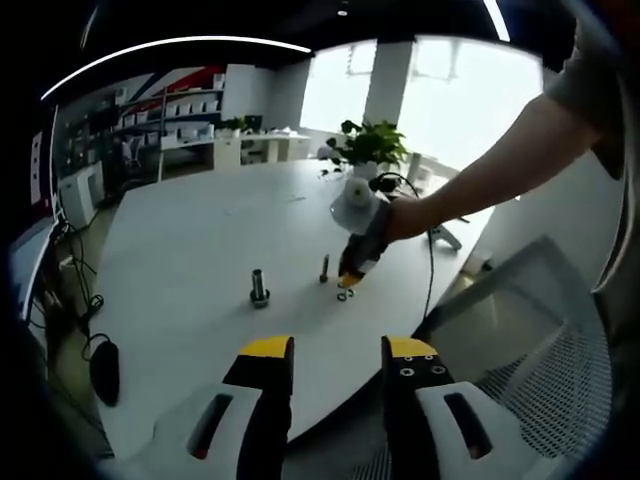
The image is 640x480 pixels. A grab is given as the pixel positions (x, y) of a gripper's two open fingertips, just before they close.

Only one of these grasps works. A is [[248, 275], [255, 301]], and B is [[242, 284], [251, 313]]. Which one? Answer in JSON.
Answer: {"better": "A", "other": "misses"}

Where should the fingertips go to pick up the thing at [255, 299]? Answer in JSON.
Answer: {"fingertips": [[242, 290], [275, 286]]}

